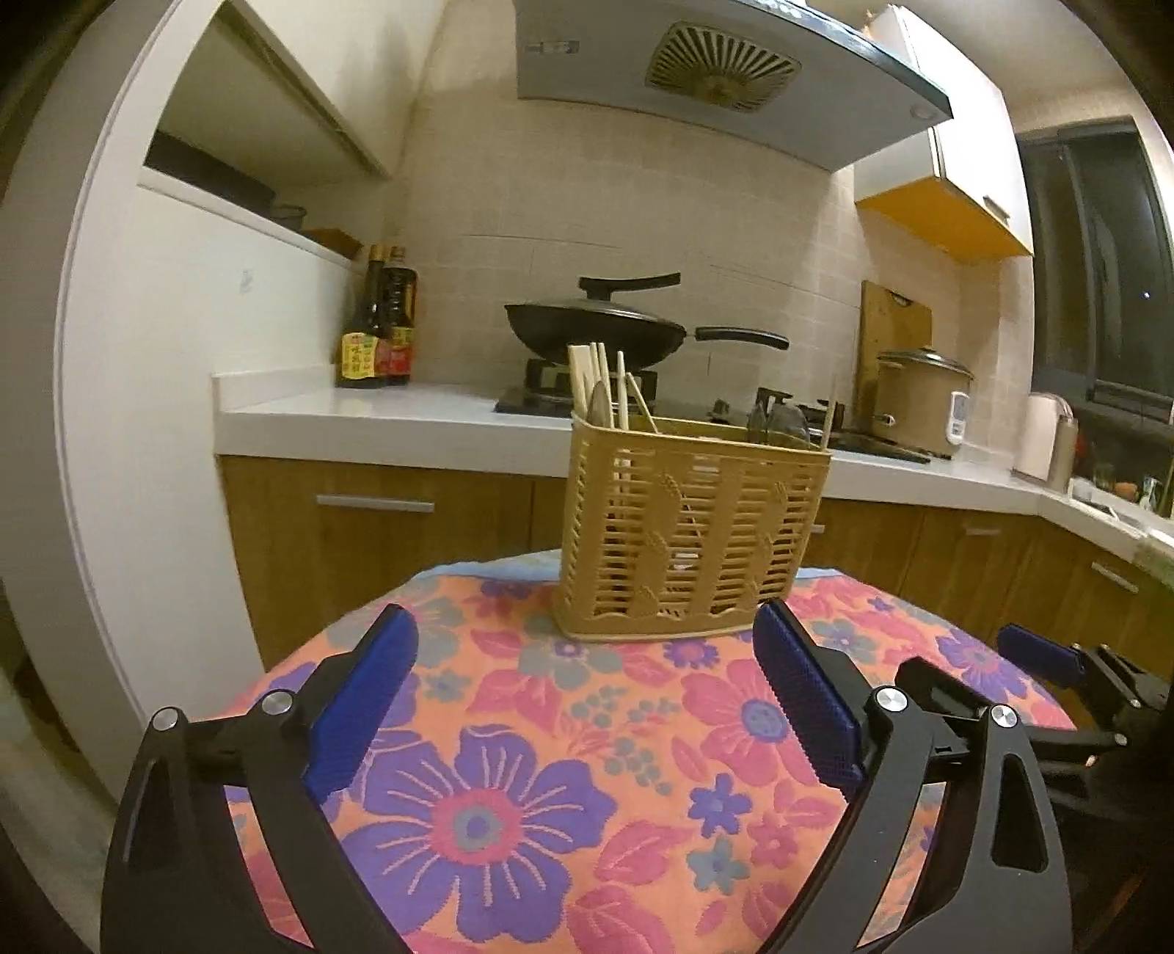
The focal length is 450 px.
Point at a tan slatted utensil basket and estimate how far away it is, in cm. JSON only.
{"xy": [687, 525], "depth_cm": 28.0}
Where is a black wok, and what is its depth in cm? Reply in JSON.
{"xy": [544, 326], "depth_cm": 65.3}
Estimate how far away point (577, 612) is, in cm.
29.2
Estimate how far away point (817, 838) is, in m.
0.143
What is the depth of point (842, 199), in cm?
95.2
